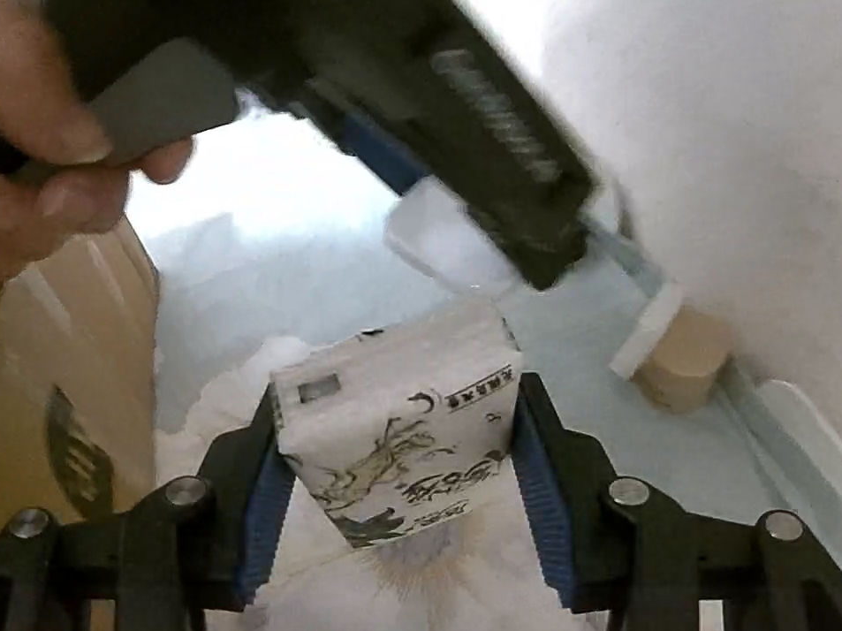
Operator: width of the patterned tissue pack?
Robot: approx. 45 mm
Operator: Give an estimate of the distance between the cardboard box at (60,402) and the patterned tissue pack at (394,426).
Robot: approx. 126 mm
Operator: Which of these is closer to the viewer: the cardboard box or the patterned tissue pack?
Robot: the patterned tissue pack
